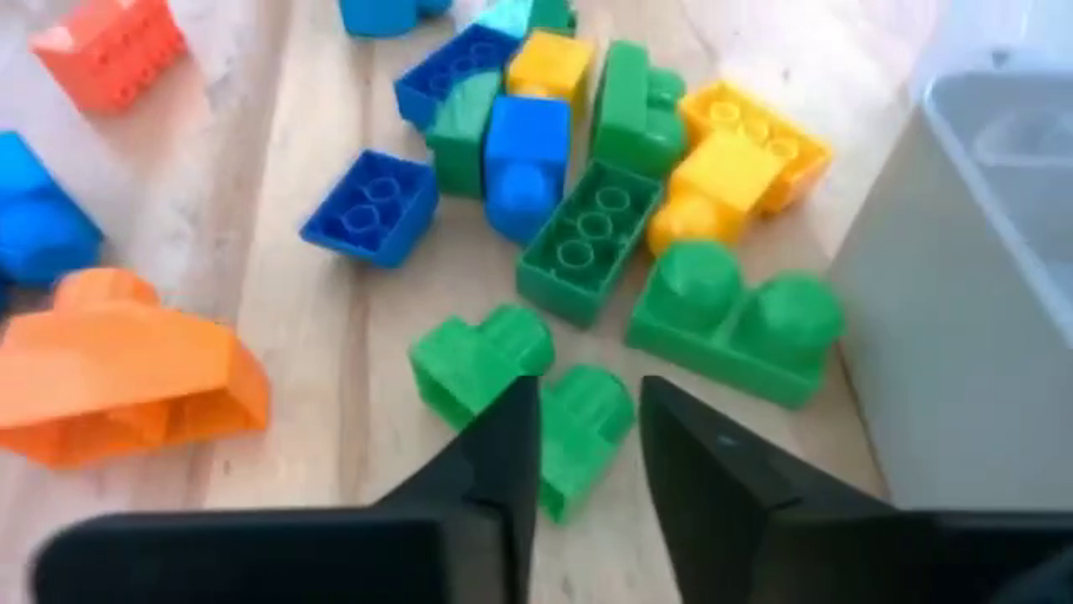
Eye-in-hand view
Q1. If a cloth is pulled across the picture starting from the right edge, which gets covered first: the yellow block at (554,61) or the blue block at (371,220)? Answer in JSON.
A1. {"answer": "the yellow block"}

Q2. Would a stick that only spans the distance from the camera to the orange brick at (131,378) be long enough to touch the yellow block at (554,61) from the camera? Answer in JSON.
A2. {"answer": "no"}

Q3. If the blue block at (371,220) started tipping sideways toward the orange brick at (131,378), which side of the blue block at (371,220), left or right as the camera sees it, would need a brace? Answer in JSON.
A3. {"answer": "left"}

Q4. Moving your eyes upward from the bottom of the picture, which do you hit first: the orange brick at (131,378) or the blue block at (371,220)? Answer in JSON.
A4. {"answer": "the orange brick"}

Q5. If something moved straight from the lens to each object at the same pace, which trip, to the yellow block at (554,61) or the orange brick at (131,378), would be slower? Answer in JSON.
A5. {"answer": "the yellow block"}

